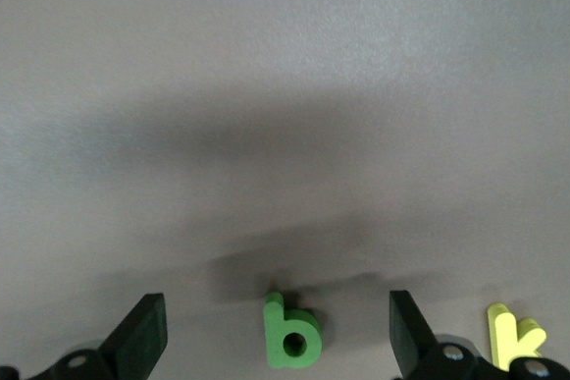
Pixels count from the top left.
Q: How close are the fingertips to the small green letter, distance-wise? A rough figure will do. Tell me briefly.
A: Approximately 2 centimetres.
